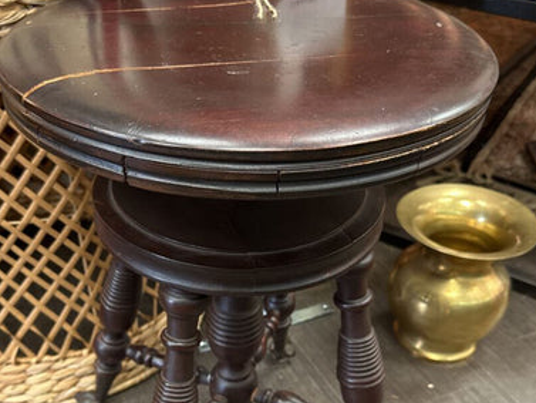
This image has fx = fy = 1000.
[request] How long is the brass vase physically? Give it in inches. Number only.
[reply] 8.4
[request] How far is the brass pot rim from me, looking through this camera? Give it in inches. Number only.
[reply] 47.8
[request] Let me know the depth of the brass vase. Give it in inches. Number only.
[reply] 45.8
